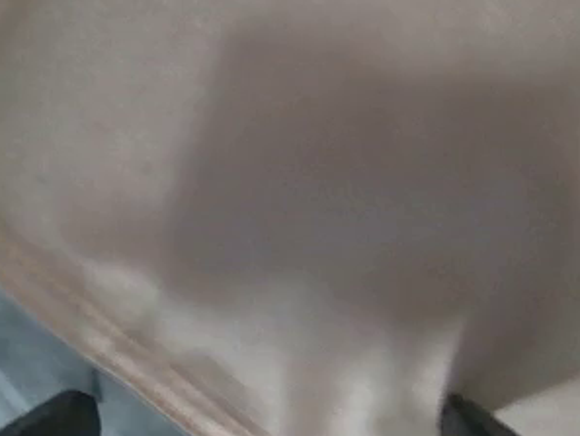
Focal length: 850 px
Query: Depth of the point at (235, 407) from the viewer, in cm? Round it.
Result: Roughly 15 cm.
Query: Depth to the point at (414, 253), please. Report lengths in cm. Round it.
Result: Roughly 13 cm.
Query: What distance is the point at (471, 43) from the camera at, in cm? Round it.
Result: Roughly 12 cm.
Query: Find the distance between the point at (332, 14) and the point at (414, 253). Report lengths in cm. Round it.
Result: Roughly 4 cm.
